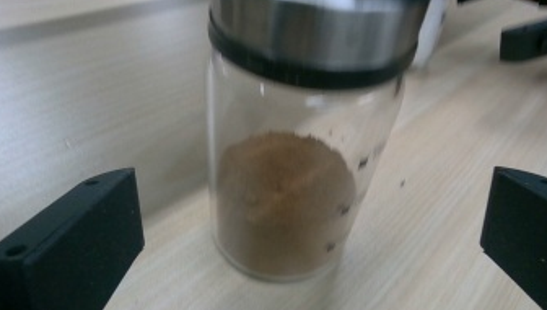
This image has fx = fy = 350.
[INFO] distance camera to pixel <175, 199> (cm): 20
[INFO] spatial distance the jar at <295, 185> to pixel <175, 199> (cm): 10
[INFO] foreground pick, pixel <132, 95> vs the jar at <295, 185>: jar at <295, 185>
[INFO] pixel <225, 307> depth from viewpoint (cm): 16
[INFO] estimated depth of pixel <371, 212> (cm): 21
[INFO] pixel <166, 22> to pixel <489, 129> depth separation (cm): 8
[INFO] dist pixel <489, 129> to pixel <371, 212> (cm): 15
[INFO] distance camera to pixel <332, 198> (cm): 14
